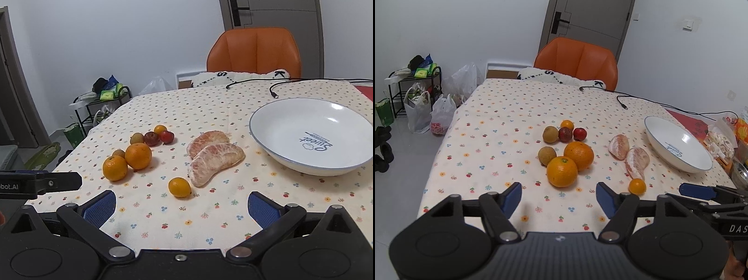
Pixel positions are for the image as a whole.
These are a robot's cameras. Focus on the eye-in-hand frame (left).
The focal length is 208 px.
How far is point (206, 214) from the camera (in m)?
0.219
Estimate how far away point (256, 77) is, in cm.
85.9
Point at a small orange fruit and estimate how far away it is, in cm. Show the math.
Location: (180, 187)
Edge pixels: (176, 177), (183, 199)
Span in the image = sqrt((183 - 176)**2 + (199 - 177)**2) = 23 px
True span ~ 2.7 cm
Distance from the camera = focal length * true span / span in the image = 208 * 2.7 / 23 = 24.4 cm
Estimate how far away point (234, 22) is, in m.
1.477
